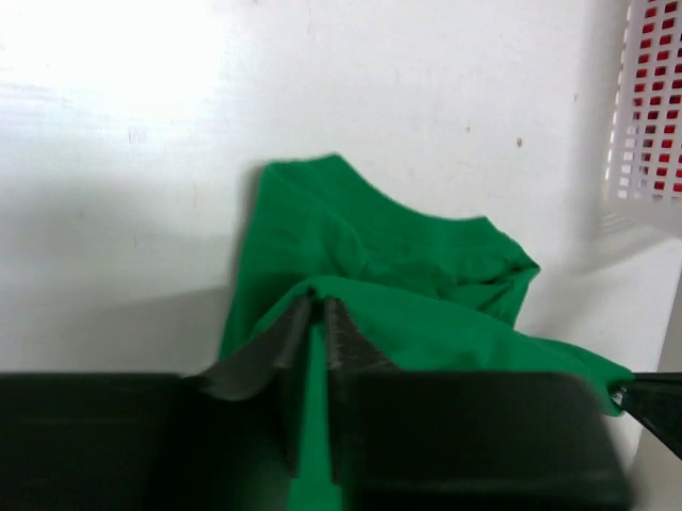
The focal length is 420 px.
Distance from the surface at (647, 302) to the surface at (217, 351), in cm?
50.6 cm
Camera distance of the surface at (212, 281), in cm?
18.7 cm
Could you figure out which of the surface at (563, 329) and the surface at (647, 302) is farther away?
the surface at (647, 302)
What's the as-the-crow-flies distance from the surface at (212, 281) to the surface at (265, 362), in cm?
10.9 cm
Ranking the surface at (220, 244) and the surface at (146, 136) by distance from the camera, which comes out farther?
the surface at (220, 244)
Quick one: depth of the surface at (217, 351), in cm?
19.7 cm
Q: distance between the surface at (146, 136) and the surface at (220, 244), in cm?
5.3 cm
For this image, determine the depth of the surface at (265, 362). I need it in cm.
8.6 cm
